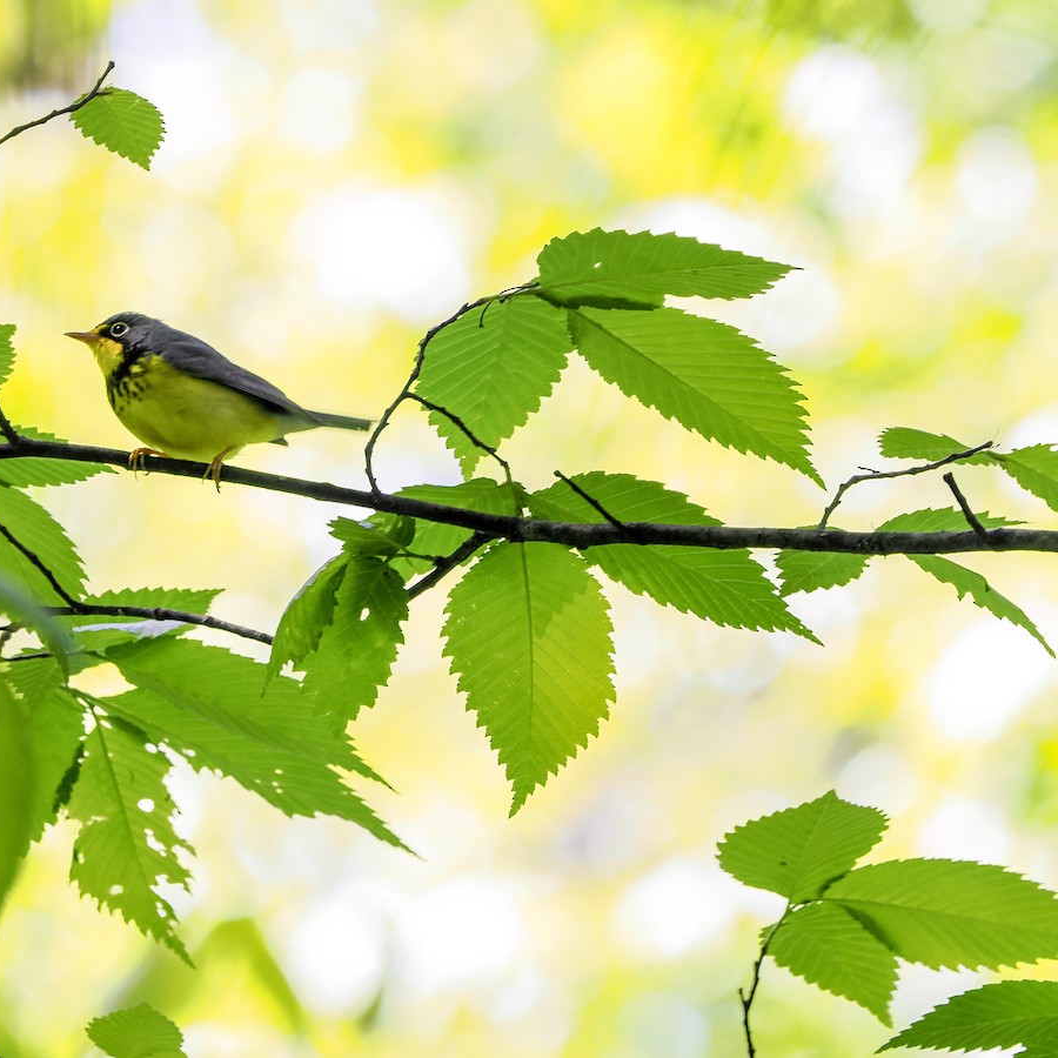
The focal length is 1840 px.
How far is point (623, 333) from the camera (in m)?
0.827
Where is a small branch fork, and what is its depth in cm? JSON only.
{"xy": [909, 474], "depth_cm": 78.5}
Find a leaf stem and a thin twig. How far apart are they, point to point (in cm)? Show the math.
Leaf stem: pixel (26, 128), depth: about 84.3 cm
Thin twig: pixel (163, 616), depth: about 82.8 cm
Offset in the image plane: about 23.2 cm
Depth offset = 84.3 - 82.8 = 1.5 cm
Distance = sqrt(offset in the image plane^2 + depth offset^2) = sqrt(23.2^2 + 1.5^2) = 23.2 cm
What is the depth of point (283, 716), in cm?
75.1
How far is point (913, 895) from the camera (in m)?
0.805
